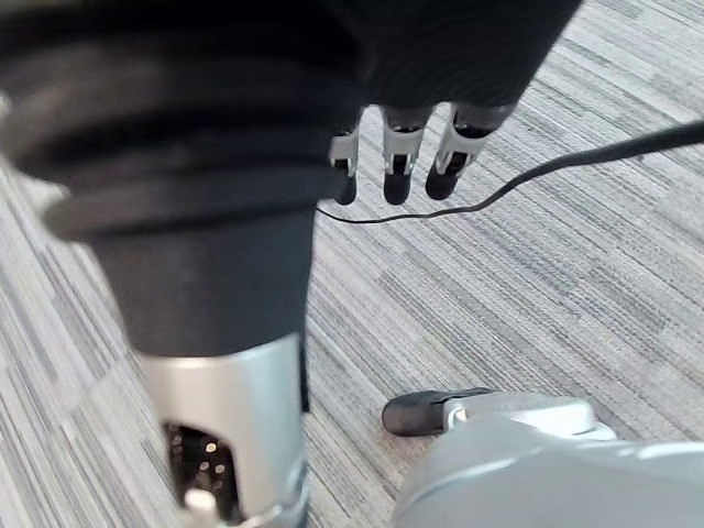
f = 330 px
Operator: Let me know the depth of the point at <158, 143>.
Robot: 0.073m.
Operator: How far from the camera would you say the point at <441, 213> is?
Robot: 0.657m.
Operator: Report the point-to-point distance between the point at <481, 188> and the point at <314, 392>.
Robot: 0.509m.
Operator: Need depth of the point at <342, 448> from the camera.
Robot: 0.591m.
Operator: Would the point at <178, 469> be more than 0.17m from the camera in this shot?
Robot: No.
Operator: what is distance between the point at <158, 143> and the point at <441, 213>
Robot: 0.636m.
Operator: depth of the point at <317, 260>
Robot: 0.704m.
